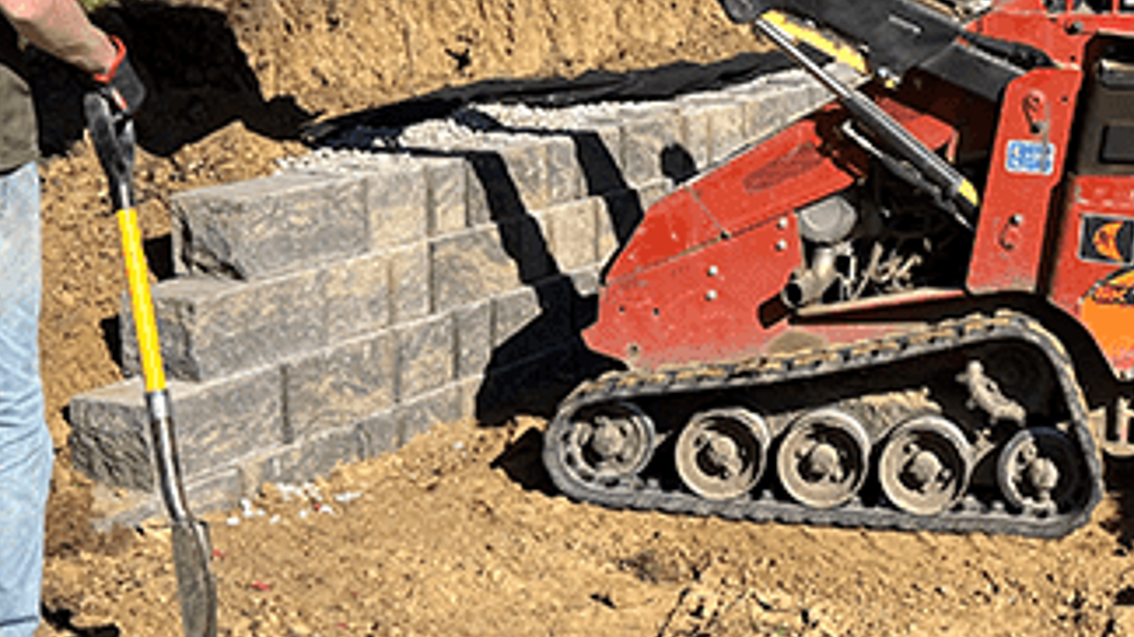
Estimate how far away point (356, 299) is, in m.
5.56
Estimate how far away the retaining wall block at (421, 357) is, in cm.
586.7
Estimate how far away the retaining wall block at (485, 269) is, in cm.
610.2
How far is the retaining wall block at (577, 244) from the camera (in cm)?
653.5
